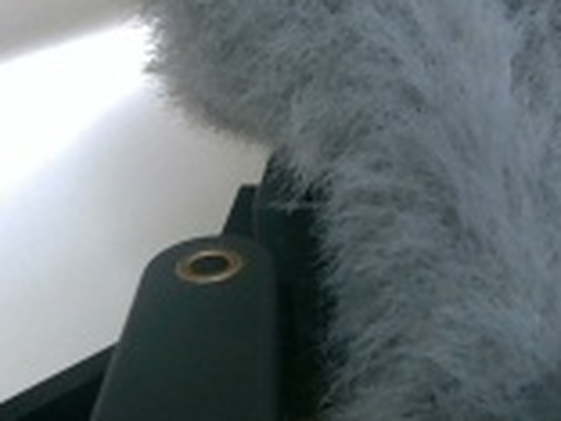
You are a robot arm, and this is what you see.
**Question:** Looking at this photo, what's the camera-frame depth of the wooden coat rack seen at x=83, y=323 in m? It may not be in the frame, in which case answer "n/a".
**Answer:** n/a

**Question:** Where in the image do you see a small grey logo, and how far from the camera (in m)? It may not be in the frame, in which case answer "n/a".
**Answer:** n/a

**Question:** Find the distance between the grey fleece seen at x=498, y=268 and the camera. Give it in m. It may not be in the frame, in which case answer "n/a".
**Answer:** Approximately 0.076 m.

